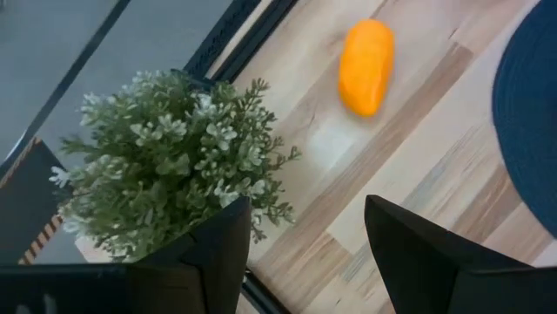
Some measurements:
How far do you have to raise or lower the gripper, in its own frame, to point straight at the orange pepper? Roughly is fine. 5 centimeters up
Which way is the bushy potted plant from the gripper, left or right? left
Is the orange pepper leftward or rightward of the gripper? right
